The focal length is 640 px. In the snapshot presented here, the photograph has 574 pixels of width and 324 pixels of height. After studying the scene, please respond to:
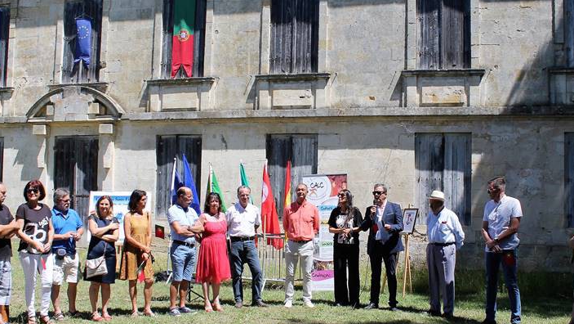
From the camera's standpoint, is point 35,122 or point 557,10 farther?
point 35,122

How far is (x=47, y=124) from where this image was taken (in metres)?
16.2

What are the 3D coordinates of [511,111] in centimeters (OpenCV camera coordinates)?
(467, -105, 1325)

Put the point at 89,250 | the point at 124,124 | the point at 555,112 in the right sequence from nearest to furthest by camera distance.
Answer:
the point at 89,250, the point at 555,112, the point at 124,124

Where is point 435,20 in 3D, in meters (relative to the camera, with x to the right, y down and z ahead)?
(3.26, -3.11, 13.98)

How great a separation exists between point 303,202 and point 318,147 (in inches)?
181

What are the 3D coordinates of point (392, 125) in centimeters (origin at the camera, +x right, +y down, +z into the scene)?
(230, -79, 1395)

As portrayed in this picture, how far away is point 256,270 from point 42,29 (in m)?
10.4

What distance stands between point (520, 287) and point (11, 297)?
30.1ft

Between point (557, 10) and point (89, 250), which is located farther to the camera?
point (557, 10)

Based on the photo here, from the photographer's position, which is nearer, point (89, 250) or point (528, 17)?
point (89, 250)

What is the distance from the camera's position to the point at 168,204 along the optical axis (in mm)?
15469

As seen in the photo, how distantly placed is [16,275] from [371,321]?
7.61 metres

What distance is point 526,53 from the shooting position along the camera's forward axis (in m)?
13.4

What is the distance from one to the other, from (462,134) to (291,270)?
5891 mm

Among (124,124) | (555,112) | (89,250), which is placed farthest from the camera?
(124,124)

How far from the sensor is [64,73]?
16370mm

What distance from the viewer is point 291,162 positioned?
14586 millimetres

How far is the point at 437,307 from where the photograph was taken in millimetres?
9108

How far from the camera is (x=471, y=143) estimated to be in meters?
13.6

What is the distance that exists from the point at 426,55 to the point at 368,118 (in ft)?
6.13

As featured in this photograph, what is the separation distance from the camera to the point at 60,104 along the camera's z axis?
52.8ft

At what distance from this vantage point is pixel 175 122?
1532 cm
